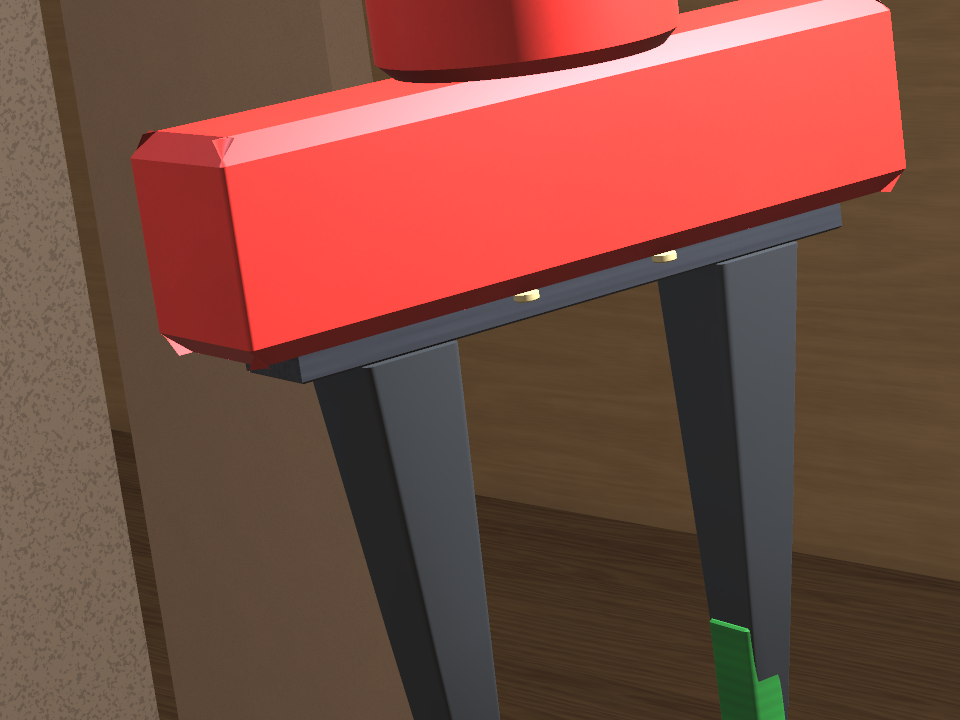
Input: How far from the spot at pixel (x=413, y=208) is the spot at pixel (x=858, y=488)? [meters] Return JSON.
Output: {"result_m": 3.15}
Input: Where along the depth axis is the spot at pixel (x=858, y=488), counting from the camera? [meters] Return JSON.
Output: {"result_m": 3.60}
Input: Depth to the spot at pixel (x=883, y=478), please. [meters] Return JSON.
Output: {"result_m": 3.56}
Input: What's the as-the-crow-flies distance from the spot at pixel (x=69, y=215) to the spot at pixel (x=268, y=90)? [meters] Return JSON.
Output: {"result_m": 0.69}
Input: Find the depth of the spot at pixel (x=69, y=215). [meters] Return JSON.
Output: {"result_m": 2.04}
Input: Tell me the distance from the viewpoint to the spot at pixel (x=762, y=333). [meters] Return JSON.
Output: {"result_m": 0.56}
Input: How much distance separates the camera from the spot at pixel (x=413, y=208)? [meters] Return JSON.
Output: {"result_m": 0.50}
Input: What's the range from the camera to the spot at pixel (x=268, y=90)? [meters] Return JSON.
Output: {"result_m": 2.71}
